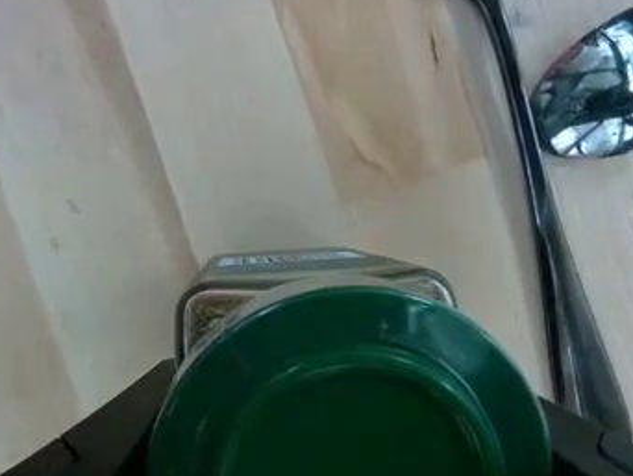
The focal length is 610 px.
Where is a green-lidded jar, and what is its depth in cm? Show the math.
Location: (350, 469)
Edge pixels: (152, 446), (548, 446)
Span in pixels = 548 − 152 = 396 px
Physical span ≈ 4.6 cm
Distance = focal length × physical span / span in pixels = 610 × 4.6 / 396 = 7.1 cm
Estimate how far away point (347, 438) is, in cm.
6.8
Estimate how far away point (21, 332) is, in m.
0.172
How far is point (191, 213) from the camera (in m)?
0.169
